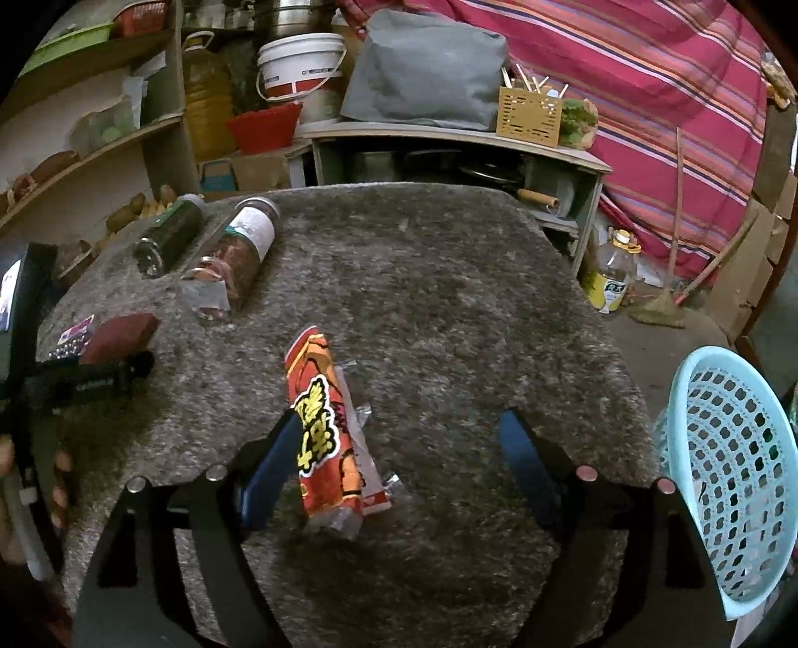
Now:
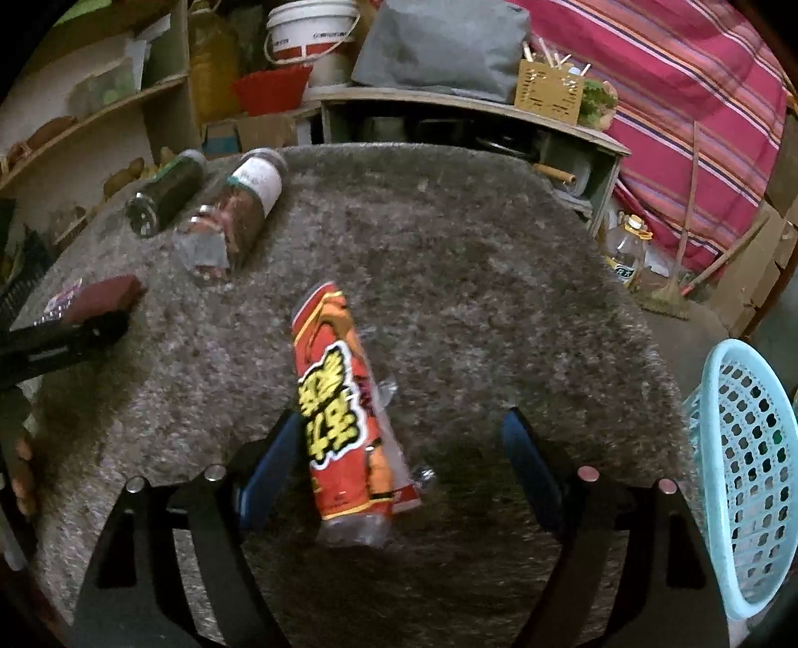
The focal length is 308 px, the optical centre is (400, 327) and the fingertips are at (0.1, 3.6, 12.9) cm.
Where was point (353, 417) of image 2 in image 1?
[330, 434]
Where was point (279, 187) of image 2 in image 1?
[272, 233]
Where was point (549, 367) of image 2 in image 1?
[509, 389]
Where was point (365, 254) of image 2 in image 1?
[348, 296]
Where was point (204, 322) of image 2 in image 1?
[210, 358]
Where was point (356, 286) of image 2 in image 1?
[340, 326]
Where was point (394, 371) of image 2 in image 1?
[370, 398]
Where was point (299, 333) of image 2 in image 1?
[291, 367]
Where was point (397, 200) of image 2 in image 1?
[379, 241]
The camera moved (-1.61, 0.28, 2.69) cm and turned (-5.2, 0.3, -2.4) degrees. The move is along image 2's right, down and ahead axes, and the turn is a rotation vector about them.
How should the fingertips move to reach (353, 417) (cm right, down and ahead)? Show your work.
In image 1: (330, 434)
Lens distortion: too large to triangulate
Depth by eye ≈ 9.6 cm
Right of the camera = (x − centre x) × depth / focal length = (353 − 400) × 9.6 / 308 = -1.5 cm
Down from the camera = (y − centre y) × depth / focal length = (417 − 327) × 9.6 / 308 = 2.8 cm
From the fingertips = (right, down, depth) − fingertips = (-1.5, 2.8, 9.6) − (0.1, 3.6, 12.9) = (-1.6, -0.8, -3.3) cm
Between the fingers? maybe
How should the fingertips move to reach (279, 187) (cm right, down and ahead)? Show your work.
In image 1: (272, 233)
Lens distortion: too large to triangulate
Depth by eye ≈ 24.1 cm
Right of the camera ≈ -10.9 cm
Down from the camera ≈ -12.6 cm
From the fingertips = (right, down, depth) − fingertips = (-10.9, -12.6, 24.1) − (0.1, 3.6, 12.9) = (-11.0, -16.2, 11.2) cm
Between the fingers? no
